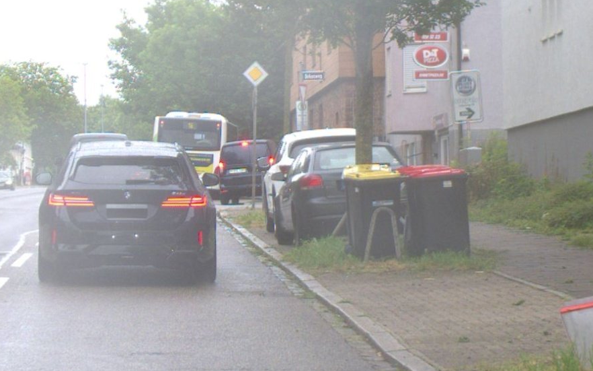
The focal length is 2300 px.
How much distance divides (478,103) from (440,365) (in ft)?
129

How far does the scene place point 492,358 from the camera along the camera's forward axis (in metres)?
15.8

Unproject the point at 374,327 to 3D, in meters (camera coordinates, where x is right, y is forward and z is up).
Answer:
(0.63, 18.83, -1.15)

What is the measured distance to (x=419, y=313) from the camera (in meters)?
20.2

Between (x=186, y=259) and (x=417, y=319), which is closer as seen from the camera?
(x=417, y=319)

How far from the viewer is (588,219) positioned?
33.4m

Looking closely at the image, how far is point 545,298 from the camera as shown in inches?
833

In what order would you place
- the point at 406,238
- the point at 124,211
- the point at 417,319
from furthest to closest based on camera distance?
the point at 406,238
the point at 124,211
the point at 417,319

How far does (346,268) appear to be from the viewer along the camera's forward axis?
85.1 feet

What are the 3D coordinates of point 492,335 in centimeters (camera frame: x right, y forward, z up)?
(148, 1758, -113)

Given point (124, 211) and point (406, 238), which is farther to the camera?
point (406, 238)

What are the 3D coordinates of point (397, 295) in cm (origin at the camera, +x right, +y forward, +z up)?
(97, 2223, -105)

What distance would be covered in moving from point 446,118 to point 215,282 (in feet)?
143

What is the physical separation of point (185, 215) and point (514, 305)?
13.7 ft

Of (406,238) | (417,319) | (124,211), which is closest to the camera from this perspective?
(417,319)

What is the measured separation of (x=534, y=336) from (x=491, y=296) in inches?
166

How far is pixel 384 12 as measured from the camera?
92.1ft

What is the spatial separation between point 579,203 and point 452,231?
28.9ft

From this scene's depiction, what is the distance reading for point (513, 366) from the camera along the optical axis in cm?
1481

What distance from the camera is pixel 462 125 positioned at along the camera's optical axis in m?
64.3

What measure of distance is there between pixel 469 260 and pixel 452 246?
78 centimetres

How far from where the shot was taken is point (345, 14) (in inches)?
1103
